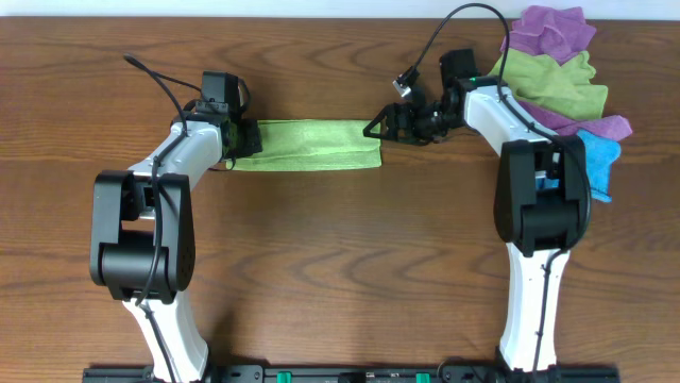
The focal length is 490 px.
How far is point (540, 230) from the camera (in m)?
0.579
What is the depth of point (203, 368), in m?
0.682
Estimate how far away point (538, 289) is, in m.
0.618
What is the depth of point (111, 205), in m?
0.499
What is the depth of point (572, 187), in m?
0.572
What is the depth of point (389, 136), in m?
0.864
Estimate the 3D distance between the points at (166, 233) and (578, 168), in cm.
46.9
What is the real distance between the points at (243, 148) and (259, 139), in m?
0.032
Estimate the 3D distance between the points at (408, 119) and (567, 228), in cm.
35.7
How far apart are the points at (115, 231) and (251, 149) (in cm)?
40.1
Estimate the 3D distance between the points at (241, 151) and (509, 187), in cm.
48.7
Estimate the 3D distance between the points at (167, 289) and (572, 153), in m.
0.480
